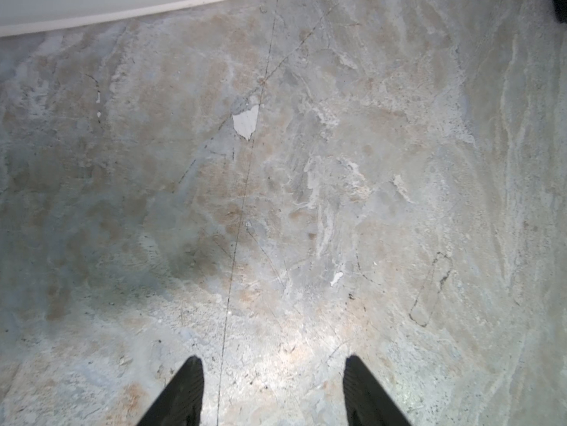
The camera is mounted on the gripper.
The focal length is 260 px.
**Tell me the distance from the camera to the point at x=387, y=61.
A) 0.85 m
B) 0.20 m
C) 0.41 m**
B

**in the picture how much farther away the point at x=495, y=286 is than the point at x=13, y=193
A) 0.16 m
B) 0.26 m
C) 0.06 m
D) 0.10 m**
D

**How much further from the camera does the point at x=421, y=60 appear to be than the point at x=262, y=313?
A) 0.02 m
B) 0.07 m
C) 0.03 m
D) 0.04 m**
D

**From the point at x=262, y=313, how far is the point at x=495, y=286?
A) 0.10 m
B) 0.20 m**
B

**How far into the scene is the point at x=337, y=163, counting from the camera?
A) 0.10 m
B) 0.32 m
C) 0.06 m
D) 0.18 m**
D

